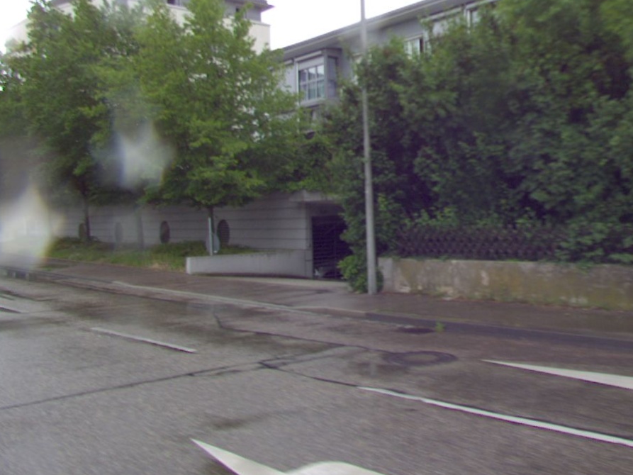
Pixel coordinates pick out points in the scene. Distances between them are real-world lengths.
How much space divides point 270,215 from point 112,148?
219 inches

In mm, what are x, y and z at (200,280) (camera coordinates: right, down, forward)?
(-3073, 1120, 20087)

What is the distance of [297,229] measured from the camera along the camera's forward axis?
74.6 ft

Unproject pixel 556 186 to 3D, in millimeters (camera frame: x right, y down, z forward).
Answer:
(3748, -764, 10605)

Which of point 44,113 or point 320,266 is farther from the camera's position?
point 44,113

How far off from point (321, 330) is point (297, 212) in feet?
40.4

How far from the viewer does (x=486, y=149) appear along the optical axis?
11555mm

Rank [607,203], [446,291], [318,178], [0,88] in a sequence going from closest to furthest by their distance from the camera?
[607,203]
[446,291]
[318,178]
[0,88]

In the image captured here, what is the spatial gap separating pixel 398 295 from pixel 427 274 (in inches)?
36.1

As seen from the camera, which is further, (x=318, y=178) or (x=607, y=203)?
(x=318, y=178)

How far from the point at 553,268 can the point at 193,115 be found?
12.9 m

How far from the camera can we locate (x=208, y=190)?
21.8 m

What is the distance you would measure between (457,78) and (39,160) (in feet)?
64.8

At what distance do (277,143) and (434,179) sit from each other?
947 centimetres

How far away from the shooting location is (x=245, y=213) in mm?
25238

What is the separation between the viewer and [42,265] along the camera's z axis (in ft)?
98.1

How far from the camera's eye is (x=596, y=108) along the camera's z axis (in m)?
10.4

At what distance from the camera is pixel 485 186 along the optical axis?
1199cm

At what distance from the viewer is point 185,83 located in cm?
2096

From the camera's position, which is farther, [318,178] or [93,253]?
[93,253]

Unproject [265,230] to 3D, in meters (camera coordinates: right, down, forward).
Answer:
(-1.61, -0.25, 24.19)

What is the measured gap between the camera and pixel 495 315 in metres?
10.4

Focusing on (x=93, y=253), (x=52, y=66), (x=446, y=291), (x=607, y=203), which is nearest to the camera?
(x=607, y=203)
